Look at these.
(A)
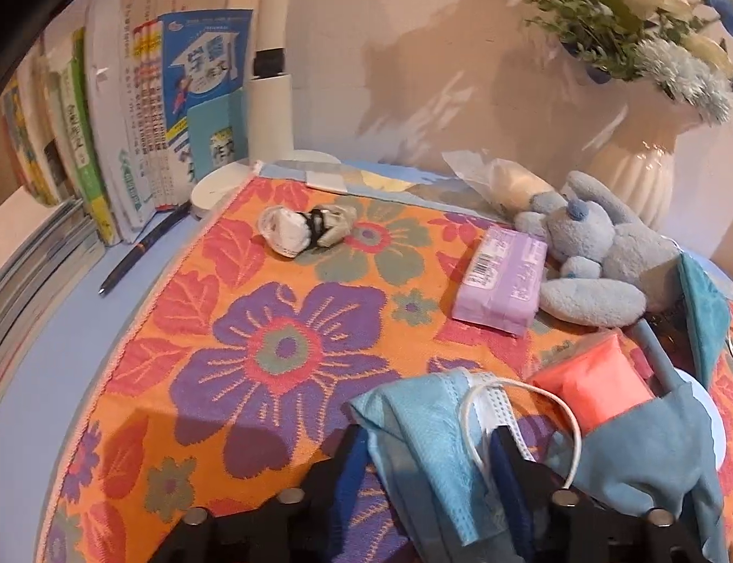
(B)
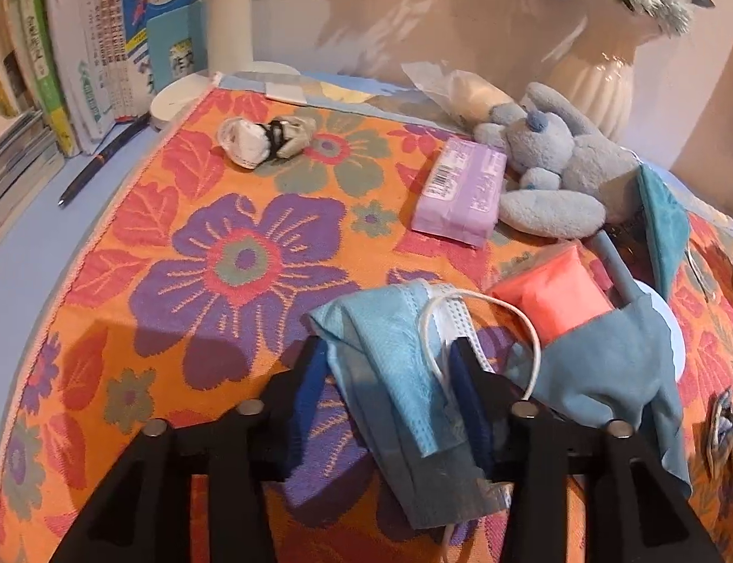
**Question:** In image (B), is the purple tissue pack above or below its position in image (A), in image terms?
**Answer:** Above

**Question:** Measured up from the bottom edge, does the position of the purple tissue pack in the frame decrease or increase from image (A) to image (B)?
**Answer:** Increase

